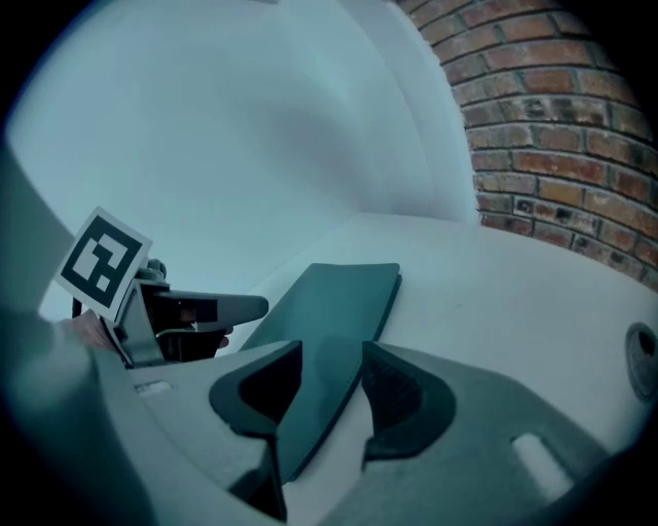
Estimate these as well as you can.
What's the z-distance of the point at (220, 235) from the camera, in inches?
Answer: 11.0 inches
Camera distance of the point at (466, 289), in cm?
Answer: 11.9 centimetres
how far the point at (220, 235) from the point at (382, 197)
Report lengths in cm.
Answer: 42.4 centimetres
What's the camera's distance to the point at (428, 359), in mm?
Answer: 68 millimetres
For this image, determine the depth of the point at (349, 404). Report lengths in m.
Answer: 0.102 metres
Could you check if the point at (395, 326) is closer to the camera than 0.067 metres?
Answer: no
